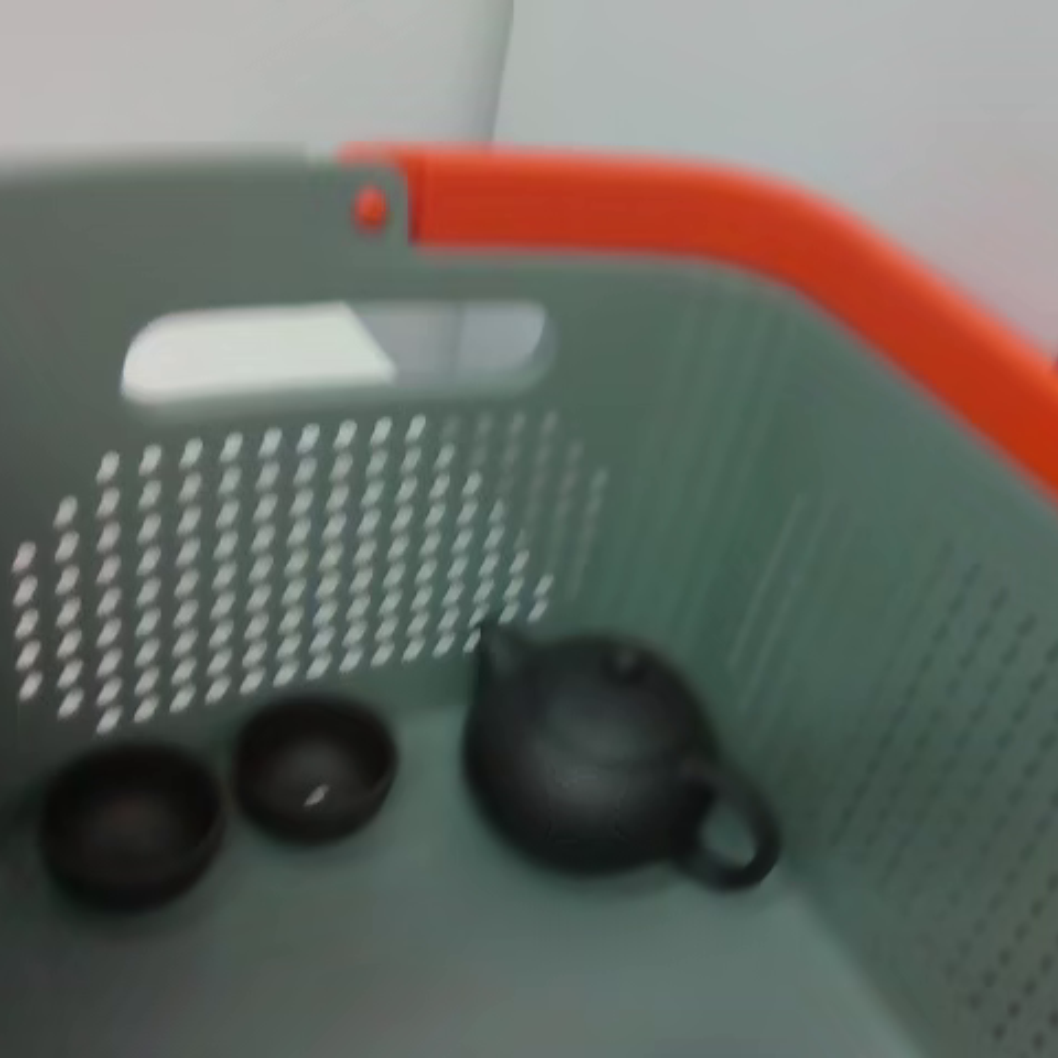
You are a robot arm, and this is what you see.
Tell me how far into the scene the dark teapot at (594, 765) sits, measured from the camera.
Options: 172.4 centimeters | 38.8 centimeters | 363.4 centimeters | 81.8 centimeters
38.8 centimeters
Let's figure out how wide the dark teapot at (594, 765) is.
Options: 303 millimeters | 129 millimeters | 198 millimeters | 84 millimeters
84 millimeters
